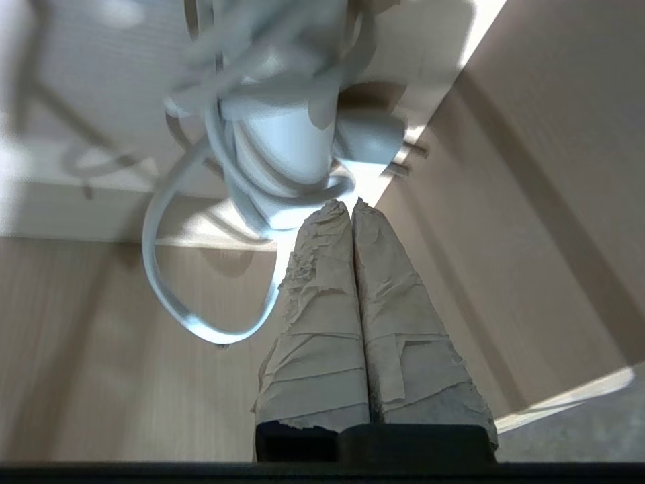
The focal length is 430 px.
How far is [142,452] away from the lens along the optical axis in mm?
172

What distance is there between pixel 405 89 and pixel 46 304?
17.8 cm

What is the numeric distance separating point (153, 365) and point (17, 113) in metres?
0.112

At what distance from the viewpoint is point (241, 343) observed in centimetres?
20.6

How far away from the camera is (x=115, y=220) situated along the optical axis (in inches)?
8.15

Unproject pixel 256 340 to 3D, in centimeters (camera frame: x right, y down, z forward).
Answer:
(-3.2, 4.7, 21.0)

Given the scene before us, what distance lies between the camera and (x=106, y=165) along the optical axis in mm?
179

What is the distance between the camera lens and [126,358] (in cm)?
18.6

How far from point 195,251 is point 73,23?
0.121 metres

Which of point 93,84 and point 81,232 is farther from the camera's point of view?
point 81,232

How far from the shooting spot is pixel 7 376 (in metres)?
0.169

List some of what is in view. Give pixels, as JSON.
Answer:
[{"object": "handle", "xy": [284, 154]}]

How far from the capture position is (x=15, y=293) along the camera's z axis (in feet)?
0.610

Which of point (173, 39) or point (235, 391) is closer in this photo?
point (173, 39)

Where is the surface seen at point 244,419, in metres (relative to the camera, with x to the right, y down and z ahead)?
(-0.035, 0.078, 0.190)

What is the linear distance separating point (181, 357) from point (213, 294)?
3.5 centimetres

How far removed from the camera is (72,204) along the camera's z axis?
7.66 inches
